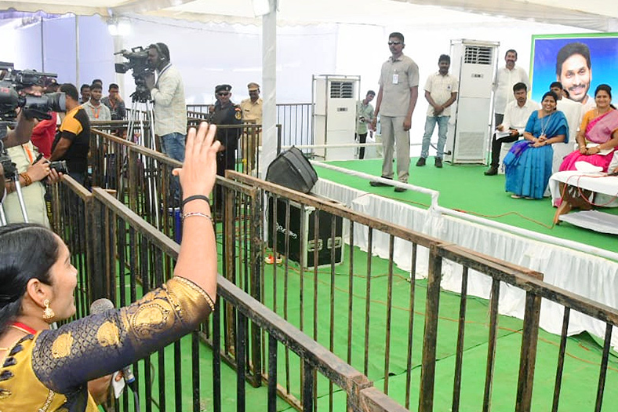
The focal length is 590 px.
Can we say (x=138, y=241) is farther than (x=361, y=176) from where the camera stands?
No

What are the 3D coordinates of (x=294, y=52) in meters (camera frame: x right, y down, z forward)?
(-0.34, -3.70, 14.28)

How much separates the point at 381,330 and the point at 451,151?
5.83 meters

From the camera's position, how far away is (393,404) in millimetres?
1013

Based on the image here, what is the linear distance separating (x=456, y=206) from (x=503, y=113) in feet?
12.2

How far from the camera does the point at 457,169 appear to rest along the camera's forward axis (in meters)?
9.07

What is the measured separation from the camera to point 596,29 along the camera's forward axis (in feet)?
30.8

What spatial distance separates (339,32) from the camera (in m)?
14.8

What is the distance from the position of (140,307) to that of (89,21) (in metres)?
13.9

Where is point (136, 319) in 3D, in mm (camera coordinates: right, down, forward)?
(-331, 218, 1163)

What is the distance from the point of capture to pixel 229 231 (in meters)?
3.51

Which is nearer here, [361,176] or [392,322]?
[392,322]

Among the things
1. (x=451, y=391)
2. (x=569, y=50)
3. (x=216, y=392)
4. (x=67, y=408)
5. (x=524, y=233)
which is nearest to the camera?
(x=67, y=408)

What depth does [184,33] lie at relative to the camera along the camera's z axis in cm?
1315

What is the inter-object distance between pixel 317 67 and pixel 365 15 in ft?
13.7

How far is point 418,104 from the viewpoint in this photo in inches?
546

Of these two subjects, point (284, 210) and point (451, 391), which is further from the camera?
point (284, 210)

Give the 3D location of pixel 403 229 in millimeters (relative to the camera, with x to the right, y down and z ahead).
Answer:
(404, 100, 2486)

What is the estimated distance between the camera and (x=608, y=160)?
6.77m

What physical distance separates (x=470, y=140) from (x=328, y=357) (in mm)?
8704

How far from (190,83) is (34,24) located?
5979mm

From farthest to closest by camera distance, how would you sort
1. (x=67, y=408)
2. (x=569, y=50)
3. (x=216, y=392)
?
(x=569, y=50), (x=216, y=392), (x=67, y=408)

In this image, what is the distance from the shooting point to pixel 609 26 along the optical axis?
31.4ft
